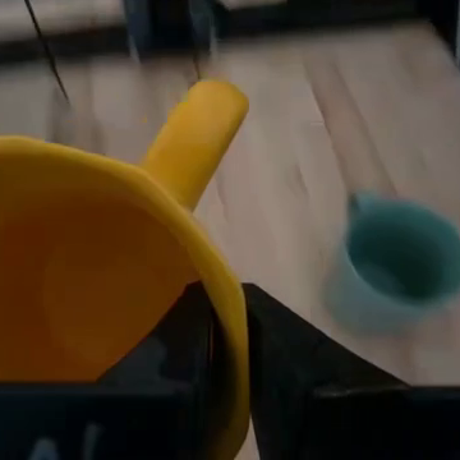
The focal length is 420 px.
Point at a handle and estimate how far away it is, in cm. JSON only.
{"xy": [201, 128], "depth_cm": 9.2}
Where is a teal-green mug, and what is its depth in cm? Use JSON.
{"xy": [396, 280], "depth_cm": 36.7}
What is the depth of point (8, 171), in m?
0.085
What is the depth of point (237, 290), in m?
0.079
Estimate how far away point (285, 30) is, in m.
0.584
